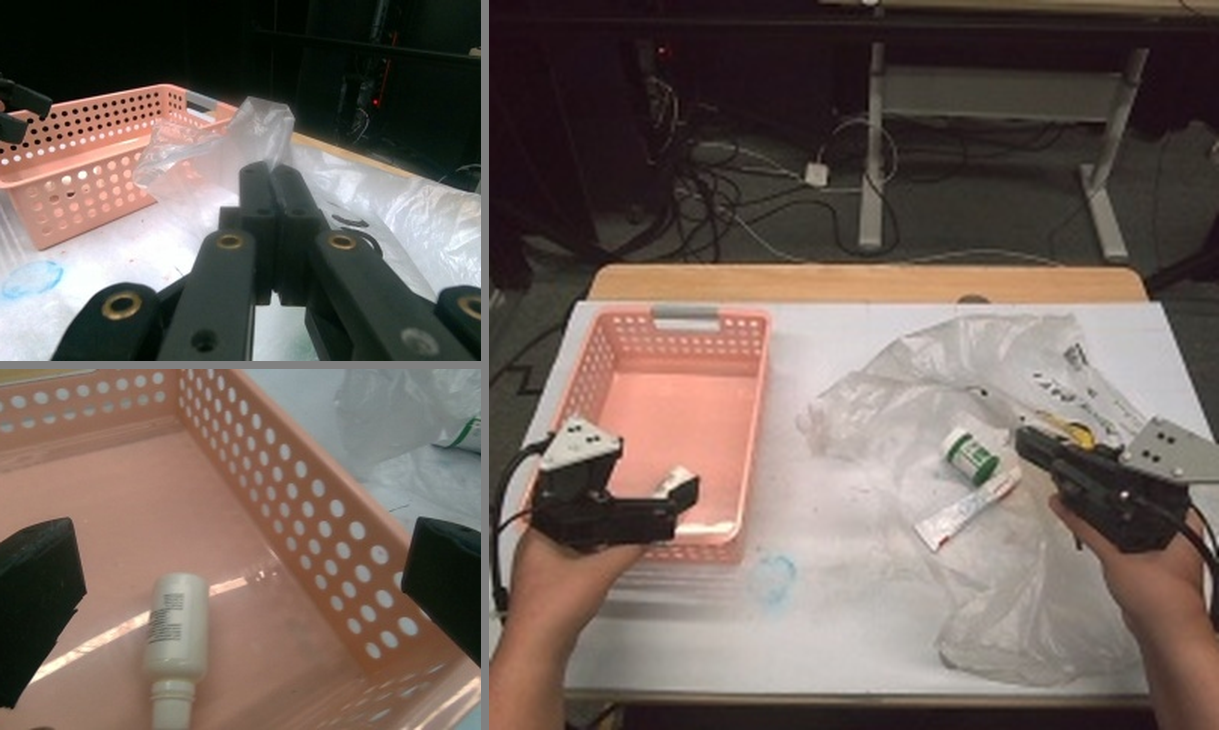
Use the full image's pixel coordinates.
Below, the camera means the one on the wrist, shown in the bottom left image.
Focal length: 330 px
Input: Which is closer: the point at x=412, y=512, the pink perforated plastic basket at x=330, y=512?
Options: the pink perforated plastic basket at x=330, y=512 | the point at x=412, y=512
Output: the pink perforated plastic basket at x=330, y=512
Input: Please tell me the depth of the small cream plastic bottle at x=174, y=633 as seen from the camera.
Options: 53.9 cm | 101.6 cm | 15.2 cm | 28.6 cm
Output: 15.2 cm
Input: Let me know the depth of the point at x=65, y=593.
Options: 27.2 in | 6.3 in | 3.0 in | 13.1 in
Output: 3.0 in
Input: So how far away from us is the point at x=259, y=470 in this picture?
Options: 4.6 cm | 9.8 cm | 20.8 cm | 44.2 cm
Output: 20.8 cm
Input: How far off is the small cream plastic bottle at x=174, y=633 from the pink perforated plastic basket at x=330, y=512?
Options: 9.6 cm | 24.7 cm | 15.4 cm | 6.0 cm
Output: 9.6 cm
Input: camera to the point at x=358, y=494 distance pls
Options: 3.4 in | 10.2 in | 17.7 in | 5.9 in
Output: 5.9 in
